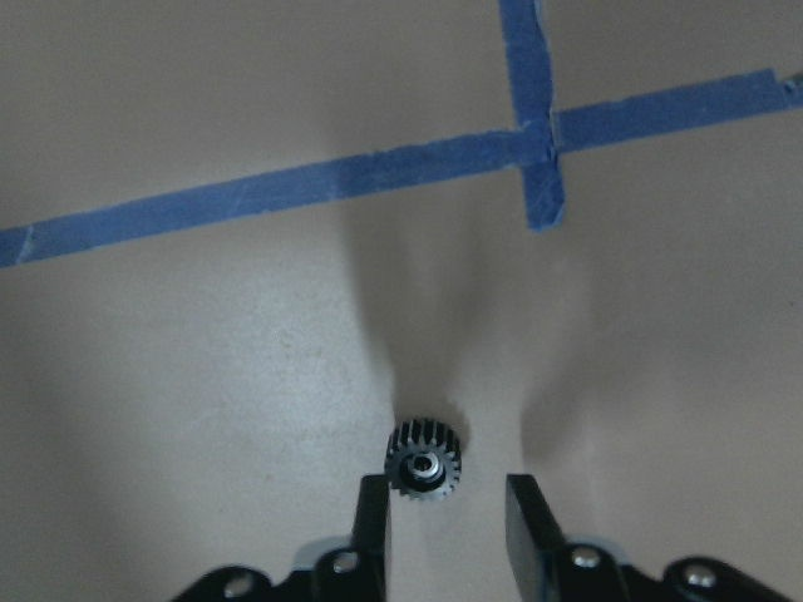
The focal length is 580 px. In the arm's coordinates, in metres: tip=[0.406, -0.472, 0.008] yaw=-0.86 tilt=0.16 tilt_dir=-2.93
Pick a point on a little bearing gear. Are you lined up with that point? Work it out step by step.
Little bearing gear: pixel (422, 457)
Going straight down, the gripper lands at: (447, 499)
Offset right in the picture ≈ -0.007 m
Offset up in the picture ≈ 0.013 m
Picture right, in the arm's axes = (cos(yaw), sin(yaw)) = (cos(-0.86), sin(-0.86)) = (0.652, -0.758)
Picture up, in the arm's axes = (-sin(yaw), cos(yaw)) = (0.758, 0.652)
Move = offset right × picture right + offset up × picture up = -0.007 × (0.652, -0.758) + 0.013 × (0.758, 0.652) = (0.005, 0.014) m
Goal = tip + move = (0.406, -0.472) + (0.005, 0.014) = (0.411, -0.458) m
Length of the move = √(0.005² + 0.014²) = 0.015 m
Lined up (within 0.02 m)? 0.015 < 0.02, so yes
